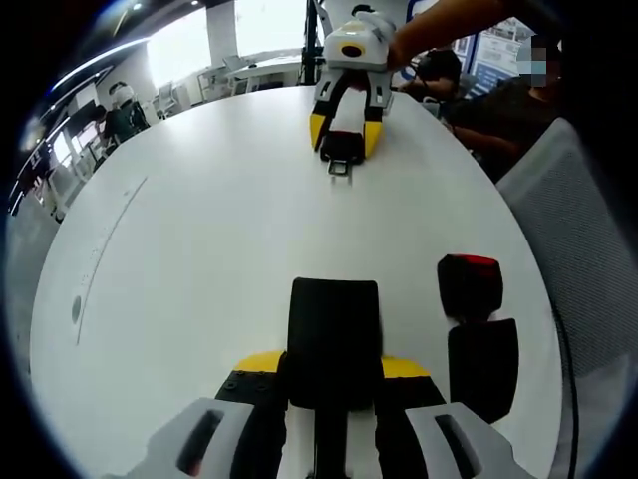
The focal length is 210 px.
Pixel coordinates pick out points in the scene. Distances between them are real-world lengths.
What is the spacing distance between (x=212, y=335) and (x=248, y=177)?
0.569 ft

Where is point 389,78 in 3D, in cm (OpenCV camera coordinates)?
(7.6, -22.1, 18.8)

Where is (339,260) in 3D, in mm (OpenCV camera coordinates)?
(8, 5, 161)

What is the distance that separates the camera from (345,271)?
0.513 ft

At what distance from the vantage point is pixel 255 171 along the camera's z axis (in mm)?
224

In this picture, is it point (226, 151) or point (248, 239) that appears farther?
point (226, 151)

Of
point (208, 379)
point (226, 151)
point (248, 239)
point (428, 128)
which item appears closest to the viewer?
point (208, 379)

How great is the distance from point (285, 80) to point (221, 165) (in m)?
2.424

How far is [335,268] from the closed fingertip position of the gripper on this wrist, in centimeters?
6.4

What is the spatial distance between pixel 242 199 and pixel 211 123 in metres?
0.313

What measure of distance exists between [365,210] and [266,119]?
284 mm

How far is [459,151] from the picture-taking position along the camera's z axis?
0.885ft

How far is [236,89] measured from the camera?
1.474m

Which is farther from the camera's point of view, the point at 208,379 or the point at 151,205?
the point at 151,205

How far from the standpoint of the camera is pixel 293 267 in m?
0.158

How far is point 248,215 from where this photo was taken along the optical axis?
18.7cm

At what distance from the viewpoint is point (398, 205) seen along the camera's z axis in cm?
19.4

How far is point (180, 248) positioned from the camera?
167 millimetres

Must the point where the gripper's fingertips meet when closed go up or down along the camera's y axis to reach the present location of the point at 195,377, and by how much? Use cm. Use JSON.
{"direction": "down", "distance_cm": 3.0}

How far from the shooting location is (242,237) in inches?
6.83

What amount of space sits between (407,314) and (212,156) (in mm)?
316

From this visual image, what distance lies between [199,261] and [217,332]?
0.219 ft

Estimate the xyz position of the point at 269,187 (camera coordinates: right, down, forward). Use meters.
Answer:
(-0.062, -0.071, 0.208)

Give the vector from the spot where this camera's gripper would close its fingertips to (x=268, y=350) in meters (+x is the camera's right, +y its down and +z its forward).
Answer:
(-0.043, 0.005, 0.010)

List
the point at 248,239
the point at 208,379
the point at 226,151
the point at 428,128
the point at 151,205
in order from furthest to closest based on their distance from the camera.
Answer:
the point at 428,128 → the point at 226,151 → the point at 151,205 → the point at 248,239 → the point at 208,379

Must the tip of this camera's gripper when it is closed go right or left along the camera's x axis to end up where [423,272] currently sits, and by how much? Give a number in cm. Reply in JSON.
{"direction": "right", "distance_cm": 7.2}

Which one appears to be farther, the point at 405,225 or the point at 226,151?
the point at 226,151
